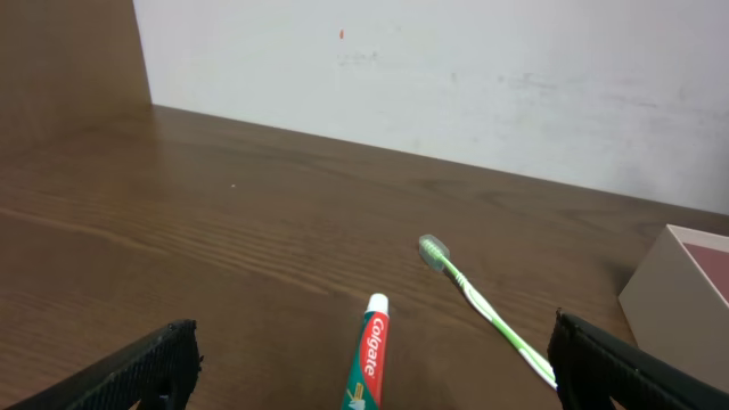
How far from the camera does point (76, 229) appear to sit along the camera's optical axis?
370 millimetres

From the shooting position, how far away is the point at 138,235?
1.219 ft

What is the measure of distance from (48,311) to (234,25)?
18.72 inches

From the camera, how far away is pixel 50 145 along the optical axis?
51.5 centimetres

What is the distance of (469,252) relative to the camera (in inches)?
16.08

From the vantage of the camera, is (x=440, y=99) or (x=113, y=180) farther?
(x=440, y=99)

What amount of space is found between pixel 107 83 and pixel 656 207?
881mm

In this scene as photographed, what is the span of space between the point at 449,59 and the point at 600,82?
0.210m

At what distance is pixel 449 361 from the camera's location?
0.284 meters

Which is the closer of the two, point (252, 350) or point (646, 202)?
point (252, 350)

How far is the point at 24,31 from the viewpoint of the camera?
46.8 cm

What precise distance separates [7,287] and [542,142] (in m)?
0.643

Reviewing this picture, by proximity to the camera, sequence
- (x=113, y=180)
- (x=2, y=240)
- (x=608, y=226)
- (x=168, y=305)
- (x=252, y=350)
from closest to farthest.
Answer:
1. (x=252, y=350)
2. (x=168, y=305)
3. (x=2, y=240)
4. (x=113, y=180)
5. (x=608, y=226)

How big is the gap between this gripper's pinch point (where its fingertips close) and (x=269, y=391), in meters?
0.190

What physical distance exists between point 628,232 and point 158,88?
789 millimetres

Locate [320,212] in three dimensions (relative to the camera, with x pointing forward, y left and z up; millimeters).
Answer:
(444, 56, -7)

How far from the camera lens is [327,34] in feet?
1.826

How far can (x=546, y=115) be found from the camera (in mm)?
544

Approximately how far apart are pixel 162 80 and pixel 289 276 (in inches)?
20.59

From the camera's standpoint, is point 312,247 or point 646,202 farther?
point 646,202

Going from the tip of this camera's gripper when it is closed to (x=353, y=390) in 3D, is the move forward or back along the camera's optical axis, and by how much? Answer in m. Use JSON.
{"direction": "forward", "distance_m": 0.144}

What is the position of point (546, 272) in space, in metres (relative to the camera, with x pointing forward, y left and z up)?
(0.391, -0.190, -0.071)

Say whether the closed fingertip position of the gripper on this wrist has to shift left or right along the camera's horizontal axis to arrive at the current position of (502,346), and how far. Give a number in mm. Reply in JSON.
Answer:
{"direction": "right", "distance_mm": 112}

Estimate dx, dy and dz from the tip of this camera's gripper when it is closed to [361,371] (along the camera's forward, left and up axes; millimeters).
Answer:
(154, 3, -78)

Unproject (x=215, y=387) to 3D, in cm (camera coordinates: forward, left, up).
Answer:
(24.7, 10.2, -12.2)

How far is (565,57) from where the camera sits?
0.501 metres

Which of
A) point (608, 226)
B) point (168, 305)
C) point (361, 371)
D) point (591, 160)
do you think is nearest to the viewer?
point (361, 371)
